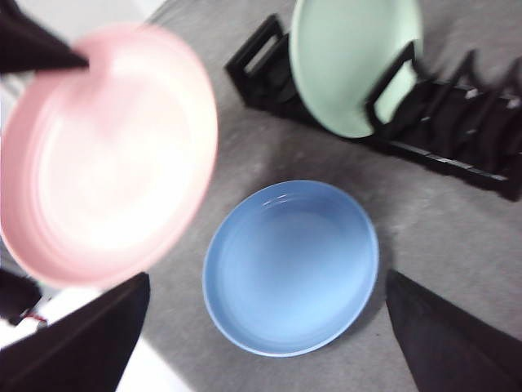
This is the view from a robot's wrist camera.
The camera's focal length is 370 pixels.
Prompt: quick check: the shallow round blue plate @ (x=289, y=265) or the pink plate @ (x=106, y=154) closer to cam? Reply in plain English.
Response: Between the shallow round blue plate @ (x=289, y=265) and the pink plate @ (x=106, y=154), the one closer to the camera is the pink plate.

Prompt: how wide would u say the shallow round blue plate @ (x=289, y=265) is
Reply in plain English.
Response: The breadth of the shallow round blue plate @ (x=289, y=265) is about 19.6 cm.

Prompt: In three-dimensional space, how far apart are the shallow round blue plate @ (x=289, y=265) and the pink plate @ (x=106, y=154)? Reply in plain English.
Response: The actual distance between the shallow round blue plate @ (x=289, y=265) and the pink plate @ (x=106, y=154) is close to 22.3 cm.

